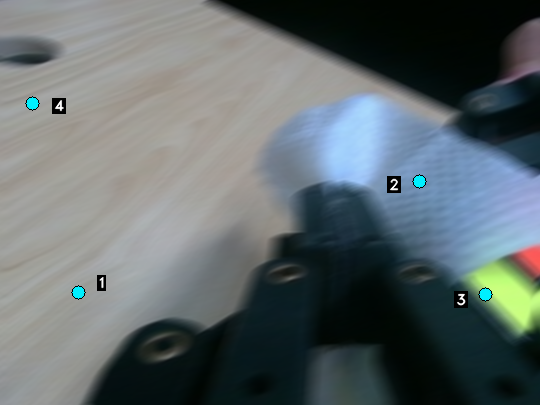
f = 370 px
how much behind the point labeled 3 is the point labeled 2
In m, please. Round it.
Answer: approx. 0.02 meters
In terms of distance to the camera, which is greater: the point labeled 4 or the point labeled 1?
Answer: the point labeled 4
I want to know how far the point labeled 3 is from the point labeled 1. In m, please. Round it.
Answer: approx. 0.19 meters
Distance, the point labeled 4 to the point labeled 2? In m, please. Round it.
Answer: approx. 0.29 meters
